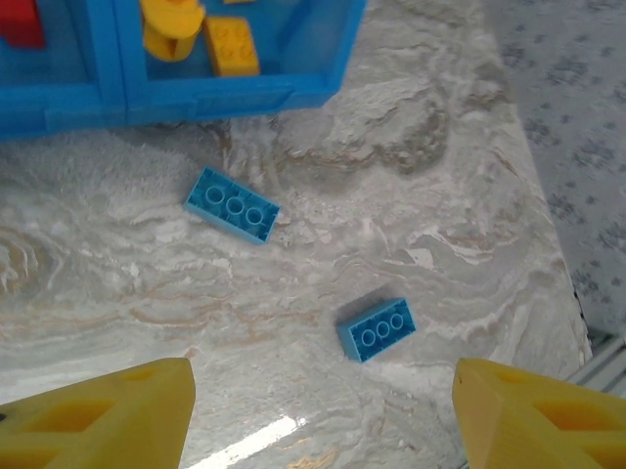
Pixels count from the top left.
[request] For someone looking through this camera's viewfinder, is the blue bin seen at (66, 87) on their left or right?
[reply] Left.
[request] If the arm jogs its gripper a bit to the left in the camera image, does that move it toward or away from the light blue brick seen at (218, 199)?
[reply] Toward.
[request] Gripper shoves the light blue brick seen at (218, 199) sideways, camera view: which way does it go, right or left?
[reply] Left.
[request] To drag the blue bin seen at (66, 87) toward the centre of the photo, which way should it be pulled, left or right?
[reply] Right.
